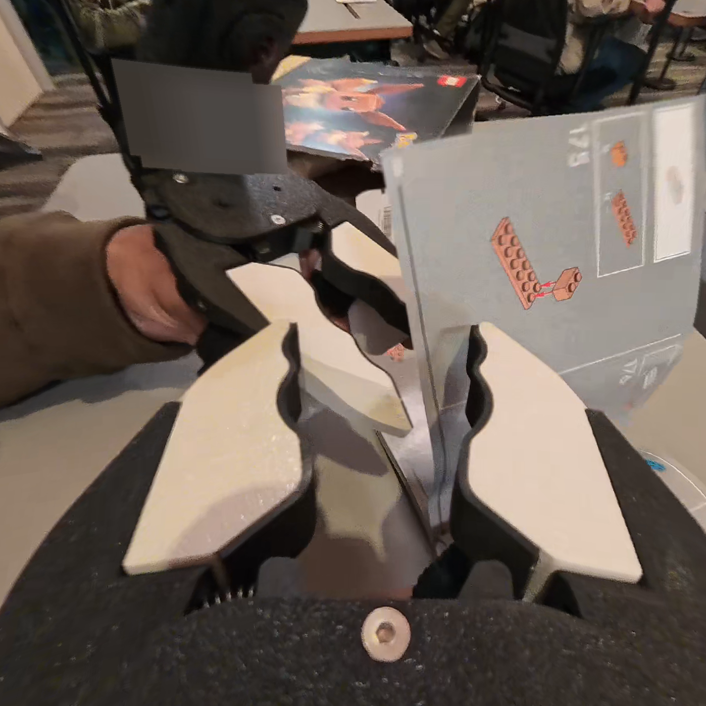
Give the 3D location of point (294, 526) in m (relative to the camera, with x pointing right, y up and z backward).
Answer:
(-0.010, -0.031, -0.074)

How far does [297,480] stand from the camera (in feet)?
0.246

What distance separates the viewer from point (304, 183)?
0.674 feet

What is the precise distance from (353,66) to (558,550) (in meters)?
0.603

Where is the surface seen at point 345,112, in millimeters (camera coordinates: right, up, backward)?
(-4, 246, -414)

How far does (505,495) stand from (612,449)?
27mm

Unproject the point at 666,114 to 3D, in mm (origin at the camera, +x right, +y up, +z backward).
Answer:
(109, 83, -130)

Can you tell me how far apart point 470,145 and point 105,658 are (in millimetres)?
135

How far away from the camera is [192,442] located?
0.275 feet

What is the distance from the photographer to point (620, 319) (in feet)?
0.492

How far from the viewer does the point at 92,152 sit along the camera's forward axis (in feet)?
8.376

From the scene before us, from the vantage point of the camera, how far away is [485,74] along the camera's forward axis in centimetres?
203.8

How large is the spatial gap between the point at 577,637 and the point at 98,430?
0.298m

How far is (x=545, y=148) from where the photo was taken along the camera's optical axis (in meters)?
0.124

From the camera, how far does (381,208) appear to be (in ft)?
1.114

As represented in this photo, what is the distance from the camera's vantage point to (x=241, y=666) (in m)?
0.049

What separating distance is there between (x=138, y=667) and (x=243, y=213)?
161 mm
